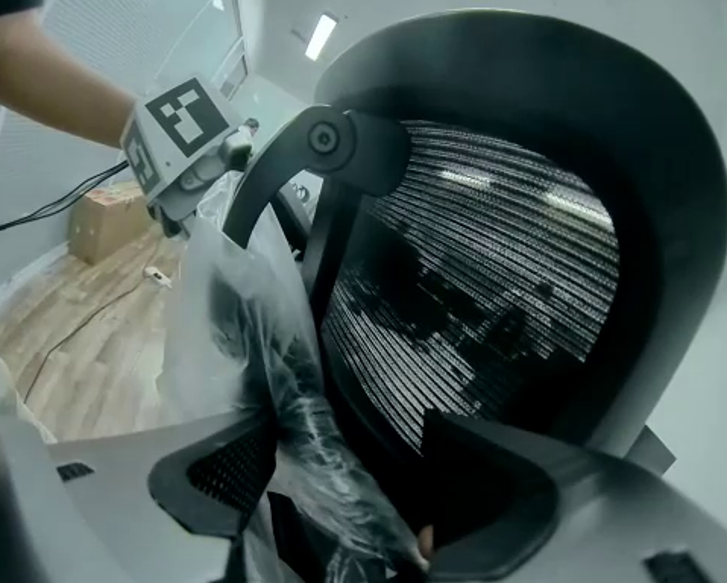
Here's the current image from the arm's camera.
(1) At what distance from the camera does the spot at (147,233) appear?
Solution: ~179.7 cm
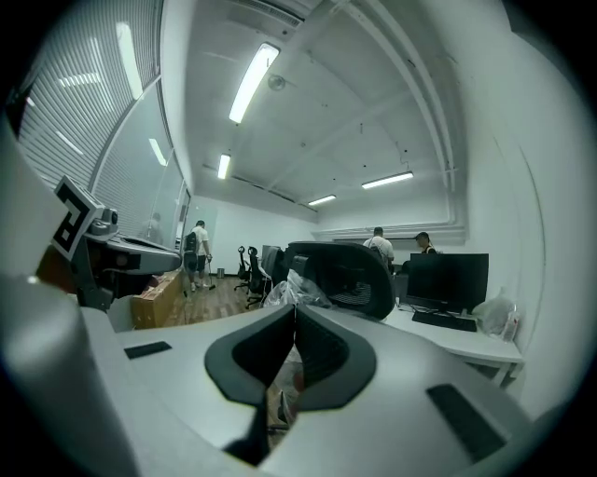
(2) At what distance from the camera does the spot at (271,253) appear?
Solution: ~164.3 cm
